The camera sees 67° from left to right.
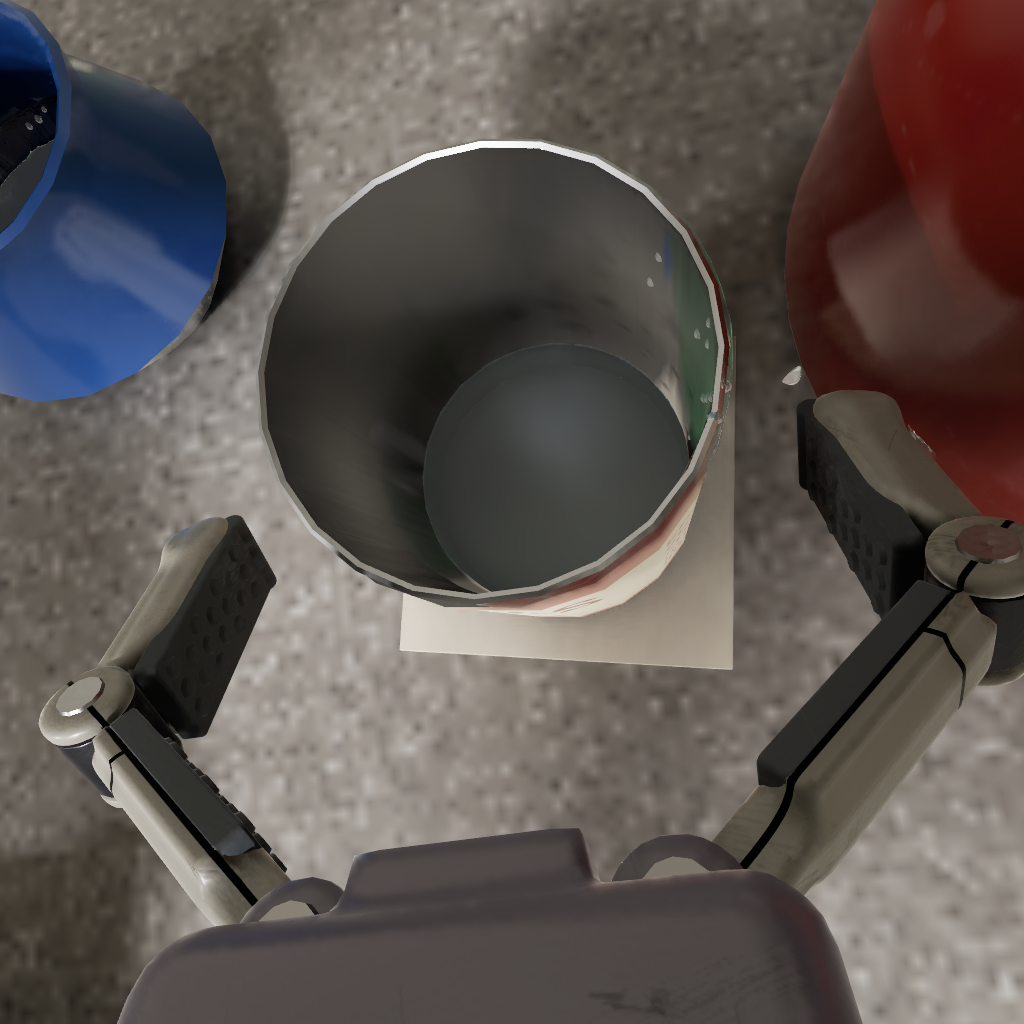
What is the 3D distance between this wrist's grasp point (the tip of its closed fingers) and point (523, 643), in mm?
99

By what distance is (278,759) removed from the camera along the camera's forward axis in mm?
229

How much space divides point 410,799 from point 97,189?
0.598ft

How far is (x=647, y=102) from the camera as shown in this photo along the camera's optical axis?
0.238 meters

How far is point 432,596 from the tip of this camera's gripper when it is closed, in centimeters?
2.6

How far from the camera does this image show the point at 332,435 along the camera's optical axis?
148 mm

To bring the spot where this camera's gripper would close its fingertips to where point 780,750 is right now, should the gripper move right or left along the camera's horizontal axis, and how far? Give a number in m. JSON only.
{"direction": "right", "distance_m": 0.024}

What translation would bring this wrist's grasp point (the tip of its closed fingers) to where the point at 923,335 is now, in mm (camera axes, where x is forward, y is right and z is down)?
(13, 76, -30)

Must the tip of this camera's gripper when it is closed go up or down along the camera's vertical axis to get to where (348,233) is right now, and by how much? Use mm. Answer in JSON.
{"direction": "up", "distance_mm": 44}

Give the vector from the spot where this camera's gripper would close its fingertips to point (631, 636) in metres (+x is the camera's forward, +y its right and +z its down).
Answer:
(0.085, 0.033, 0.038)

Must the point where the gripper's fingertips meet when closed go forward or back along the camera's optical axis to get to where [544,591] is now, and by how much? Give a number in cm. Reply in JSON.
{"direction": "back", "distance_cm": 2.0}

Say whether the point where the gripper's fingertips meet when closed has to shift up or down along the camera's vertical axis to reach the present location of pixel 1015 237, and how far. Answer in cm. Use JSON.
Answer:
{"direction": "up", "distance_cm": 3.7}

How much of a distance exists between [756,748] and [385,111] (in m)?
0.230

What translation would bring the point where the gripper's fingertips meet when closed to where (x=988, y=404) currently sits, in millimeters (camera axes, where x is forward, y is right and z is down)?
(8, 85, -16)

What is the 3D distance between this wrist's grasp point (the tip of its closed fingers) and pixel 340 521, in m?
0.030

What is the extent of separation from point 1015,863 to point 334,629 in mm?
191

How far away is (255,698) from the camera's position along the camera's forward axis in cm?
23.3

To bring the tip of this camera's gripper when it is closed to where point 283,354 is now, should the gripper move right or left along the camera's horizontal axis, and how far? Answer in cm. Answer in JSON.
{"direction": "left", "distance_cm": 3.9}

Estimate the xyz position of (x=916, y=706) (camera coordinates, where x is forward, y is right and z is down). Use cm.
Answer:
(7.4, 3.9, 1.9)

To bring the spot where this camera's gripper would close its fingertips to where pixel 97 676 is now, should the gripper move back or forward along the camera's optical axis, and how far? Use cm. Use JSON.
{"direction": "back", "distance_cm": 2.6}
